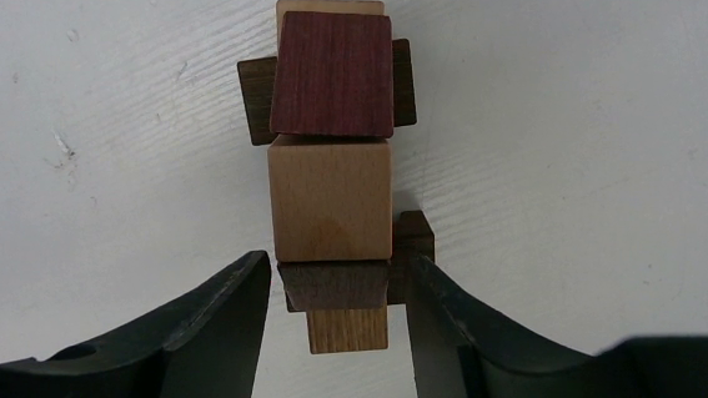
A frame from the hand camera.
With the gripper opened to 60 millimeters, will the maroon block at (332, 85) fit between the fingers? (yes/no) Yes
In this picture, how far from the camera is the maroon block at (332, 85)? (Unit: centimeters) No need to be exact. 12 centimeters
